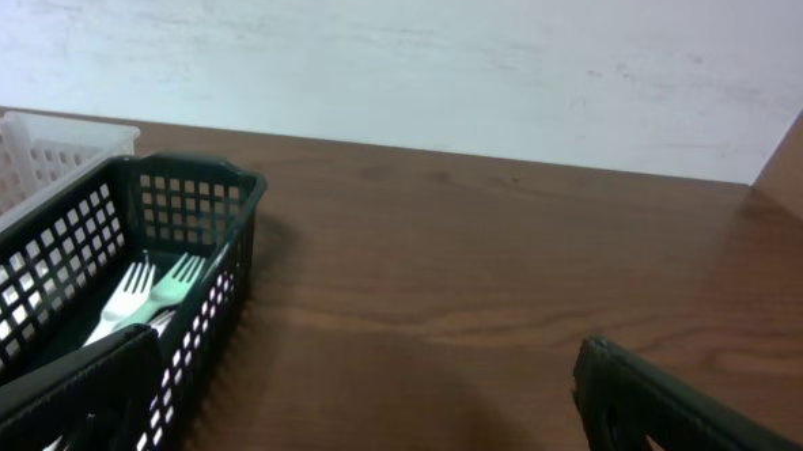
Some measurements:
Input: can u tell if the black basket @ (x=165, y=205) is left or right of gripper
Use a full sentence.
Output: To reach the black basket @ (x=165, y=205), the hand has to go left.
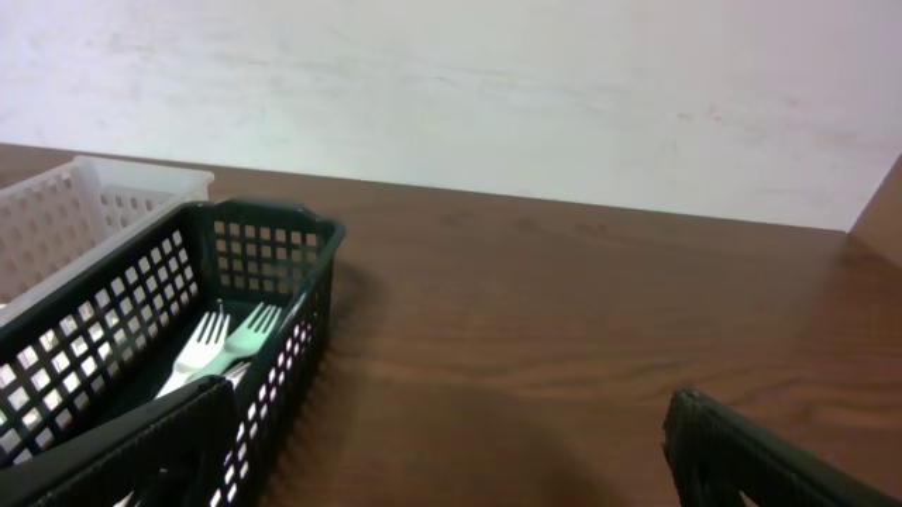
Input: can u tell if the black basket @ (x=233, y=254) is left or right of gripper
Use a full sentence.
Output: To reach the black basket @ (x=233, y=254), the hand has to go left.
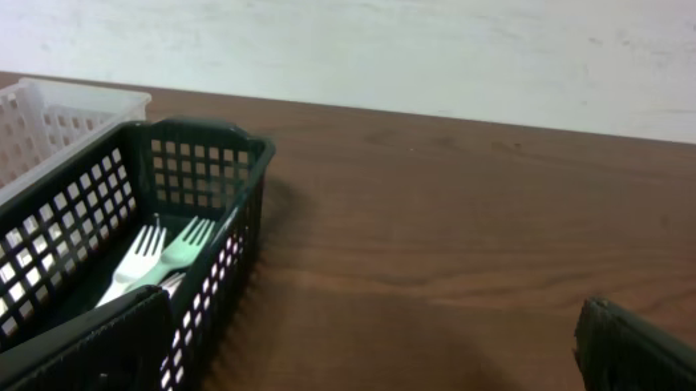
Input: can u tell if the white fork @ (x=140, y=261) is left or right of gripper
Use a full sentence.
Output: To reach the white fork @ (x=140, y=261), the hand has to go left.
